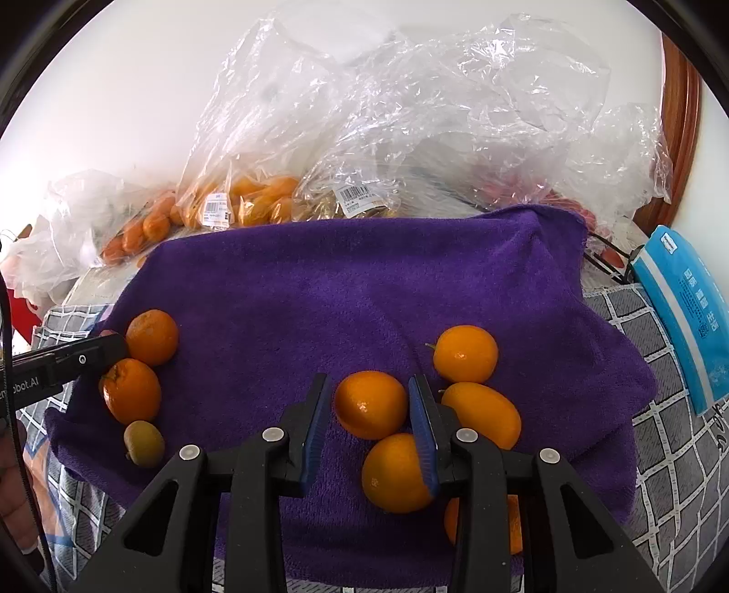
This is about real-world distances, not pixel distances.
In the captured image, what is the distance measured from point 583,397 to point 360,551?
0.406 ft

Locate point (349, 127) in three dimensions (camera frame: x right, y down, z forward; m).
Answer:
(-0.018, -0.161, 0.208)

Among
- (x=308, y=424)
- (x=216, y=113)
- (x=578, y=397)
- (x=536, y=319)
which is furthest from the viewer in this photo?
(x=216, y=113)

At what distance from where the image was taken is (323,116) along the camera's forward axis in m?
0.223

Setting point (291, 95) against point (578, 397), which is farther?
point (291, 95)

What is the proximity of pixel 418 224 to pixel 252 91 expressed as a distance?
0.706 feet

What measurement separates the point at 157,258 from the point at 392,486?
24.8 centimetres

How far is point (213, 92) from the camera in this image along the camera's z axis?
18.5 centimetres

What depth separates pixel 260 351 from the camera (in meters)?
0.163

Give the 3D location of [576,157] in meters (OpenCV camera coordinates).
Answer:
(0.234, -0.173, 0.217)

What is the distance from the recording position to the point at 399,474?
0.298 ft

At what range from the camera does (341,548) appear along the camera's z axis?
0.294 ft

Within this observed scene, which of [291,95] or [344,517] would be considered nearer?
[344,517]

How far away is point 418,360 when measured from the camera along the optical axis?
5.80 inches

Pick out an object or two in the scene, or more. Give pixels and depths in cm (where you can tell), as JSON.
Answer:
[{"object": "kumquat", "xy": [372, 404], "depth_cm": 10.9}, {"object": "purple towel", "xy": [365, 292], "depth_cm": 18.4}, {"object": "green-brown fruit", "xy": [144, 444]}]

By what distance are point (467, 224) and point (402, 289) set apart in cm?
6.8

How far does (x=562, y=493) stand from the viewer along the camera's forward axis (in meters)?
0.050

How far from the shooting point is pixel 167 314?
157mm
